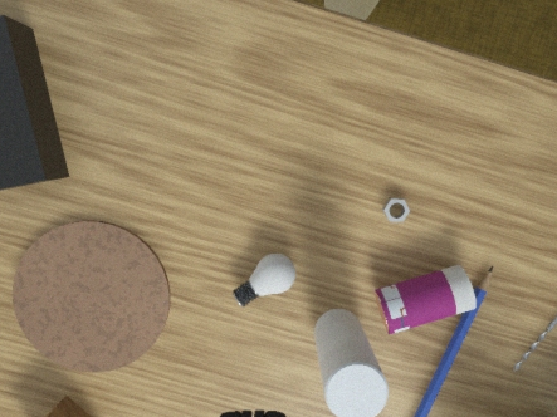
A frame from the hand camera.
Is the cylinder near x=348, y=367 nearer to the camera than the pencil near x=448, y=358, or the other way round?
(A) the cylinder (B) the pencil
A
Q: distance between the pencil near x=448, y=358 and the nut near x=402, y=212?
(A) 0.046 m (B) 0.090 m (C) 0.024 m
B
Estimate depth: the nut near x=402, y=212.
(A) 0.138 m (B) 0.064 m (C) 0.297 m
C
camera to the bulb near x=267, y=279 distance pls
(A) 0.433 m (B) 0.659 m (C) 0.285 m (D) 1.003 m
C
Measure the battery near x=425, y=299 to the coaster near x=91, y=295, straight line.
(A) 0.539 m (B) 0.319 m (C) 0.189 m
C
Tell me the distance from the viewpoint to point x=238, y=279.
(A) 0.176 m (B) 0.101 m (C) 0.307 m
C
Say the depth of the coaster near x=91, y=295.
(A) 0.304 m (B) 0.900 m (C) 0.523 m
A
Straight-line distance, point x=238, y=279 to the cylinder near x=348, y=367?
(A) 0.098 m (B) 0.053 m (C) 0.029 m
A
